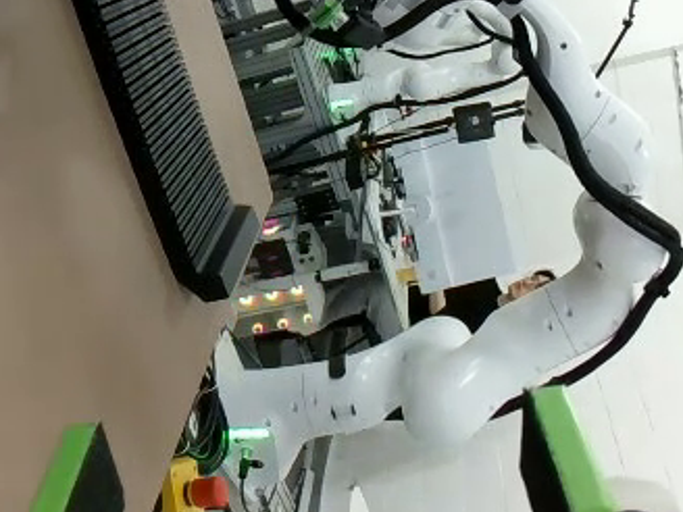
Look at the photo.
is the point at <280, 53> more distant from the lens than the point at <442, 481>
(A) No (B) Yes
=> A
which one closer to camera, the point at <48, 402> or the point at <444, 205>?
(A) the point at <444, 205> (B) the point at <48, 402>
=> B
closer to camera: the point at <452, 155> or the point at <559, 427>?
(A) the point at <559, 427> (B) the point at <452, 155>
=> A
What is the distance between the camera and the point at <9, 309>?
(A) 0.3 m (B) 0.8 m (C) 0.5 m
=> C
